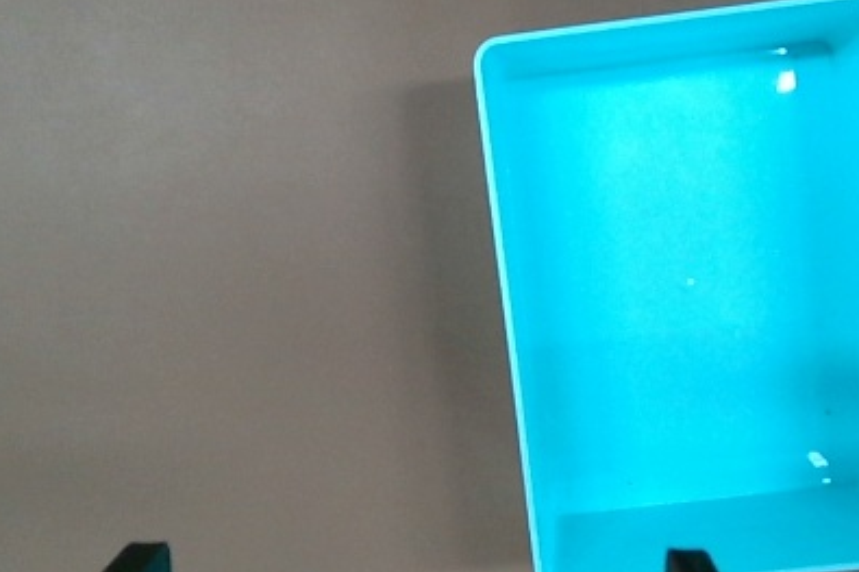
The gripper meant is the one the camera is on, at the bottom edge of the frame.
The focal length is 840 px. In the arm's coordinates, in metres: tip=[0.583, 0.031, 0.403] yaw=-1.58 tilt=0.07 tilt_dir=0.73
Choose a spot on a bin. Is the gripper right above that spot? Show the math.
Bin: at (512, 303)
Where the gripper would land: (489, 313)
Error right in the image ≈ 0.016 m
Error up in the image ≈ 0.016 m
Image right, in the arm's axes = (cos(yaw), sin(yaw)) = (cos(-1.58), sin(-1.58)) = (-0.009, -1.000)
Image up, in the arm's axes = (-sin(yaw), cos(yaw)) = (1.000, -0.009)
Move = error right × image right + error up × image up = 0.016 × (-0.009, -1.000) + 0.016 × (1.000, -0.009) = (0.016, -0.016) m
Goal = tip + move = (0.583, 0.031) + (0.016, -0.016) = (0.599, 0.015) m
Length of the move = √(0.016² + (-0.016)²) = 0.023 m
Lined up (within 0.02 m)? 0.023 ≥ 0.02, so no
